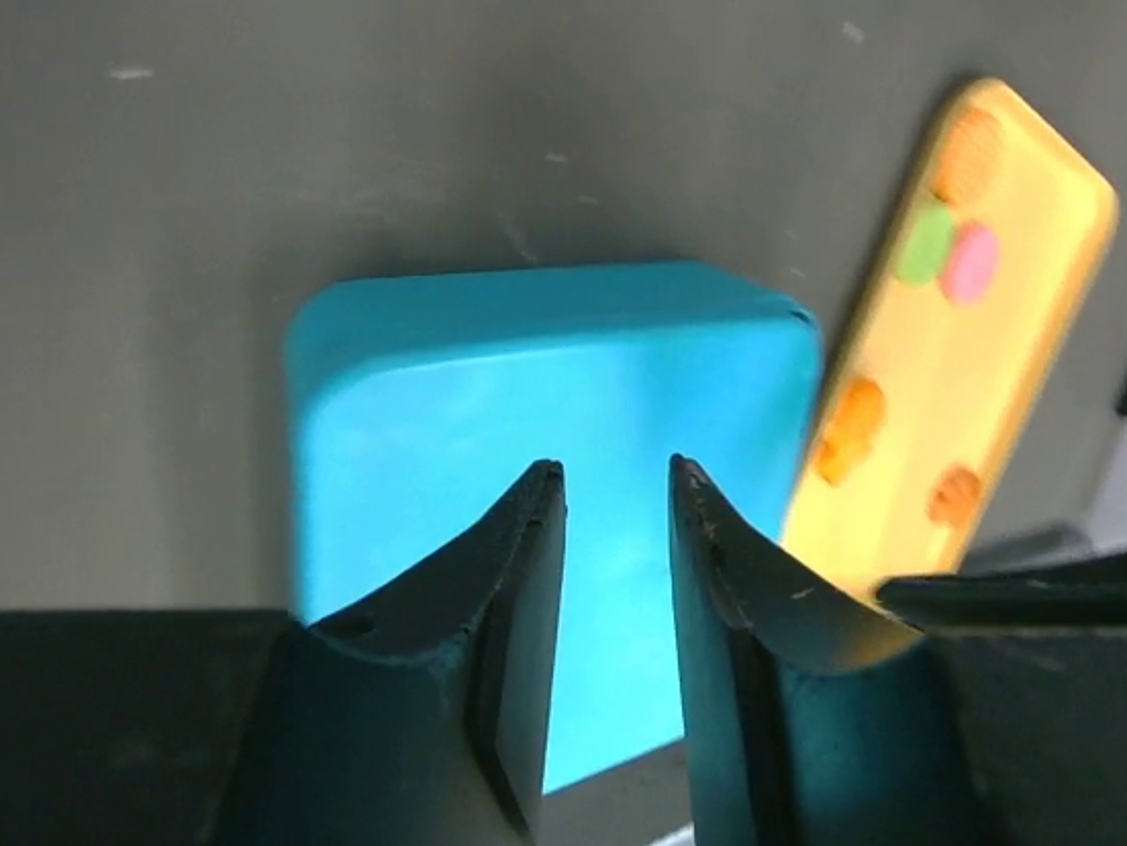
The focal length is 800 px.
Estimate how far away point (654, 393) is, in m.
0.254
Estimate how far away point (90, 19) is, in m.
0.192
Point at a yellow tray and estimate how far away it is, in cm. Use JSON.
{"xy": [958, 327], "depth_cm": 47.6}
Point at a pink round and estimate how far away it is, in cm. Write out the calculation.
Location: (972, 262)
Endpoints: (955, 303), (986, 227)
Span in pixels = √((986 - 955)² + (303 - 227)²) = 82 px
Physical span ≈ 4.5 cm
Distance from the camera = focal length · physical span / span in pixels = 800 · 4.5 / 82 = 43.9 cm
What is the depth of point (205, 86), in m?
0.211
